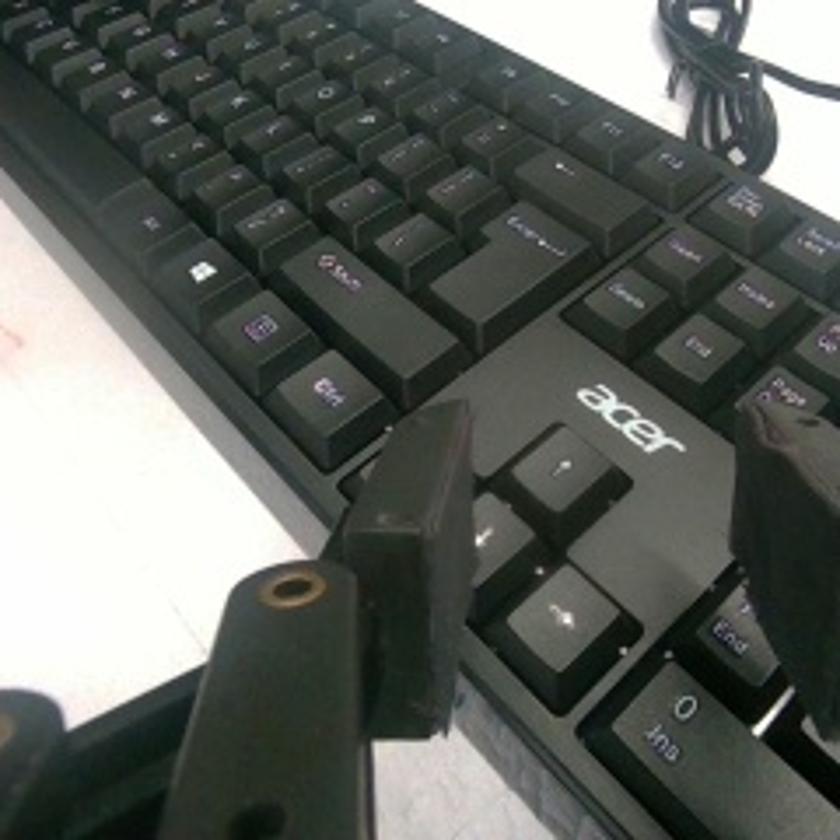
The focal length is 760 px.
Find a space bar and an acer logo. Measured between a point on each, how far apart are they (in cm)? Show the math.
Space bar: pixel (71, 155), depth ≈ 19.5 cm
Acer logo: pixel (645, 432), depth ≈ 14.2 cm
Difference across the image ≈ 15.7 cm
Depth difference = 19.5 − 14.2 = 5.3 cm
Straight-line distance = √(difference across the image² + depth difference²) = √(15.7² + 5.3²) = 16.6 cm
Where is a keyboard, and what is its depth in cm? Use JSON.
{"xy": [393, 229], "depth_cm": 17.5}
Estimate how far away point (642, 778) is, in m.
0.106
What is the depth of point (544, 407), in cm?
14.6
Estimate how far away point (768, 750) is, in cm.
10.6
